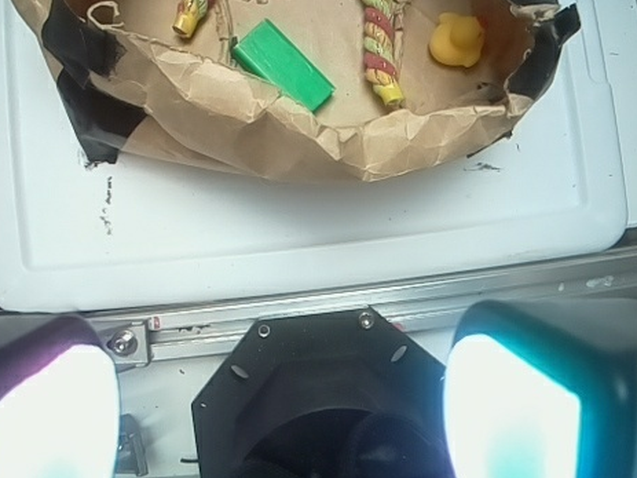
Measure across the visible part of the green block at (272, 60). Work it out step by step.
Actual size: about 6.3 cm
Endpoints: (246, 35), (322, 107)
Size in pixels = sqrt((322 - 246)^2 + (107 - 35)^2) = 105 px
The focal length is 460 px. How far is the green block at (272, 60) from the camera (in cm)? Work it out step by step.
Distance = focal length * actual size / size in pixels = 460 * 6.3 / 105 = 27.6 cm
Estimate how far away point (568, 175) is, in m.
0.279
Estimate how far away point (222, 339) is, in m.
0.280
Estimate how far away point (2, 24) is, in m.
0.295
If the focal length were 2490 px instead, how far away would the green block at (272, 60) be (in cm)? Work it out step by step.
Distance = focal length * actual size / size in pixels = 2490 * 6.3 / 105 = 149.4 cm
